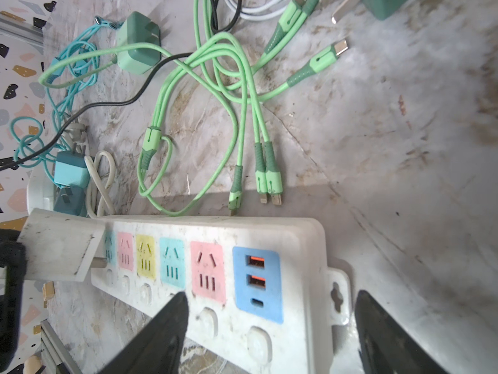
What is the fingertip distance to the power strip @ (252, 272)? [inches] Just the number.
1.0

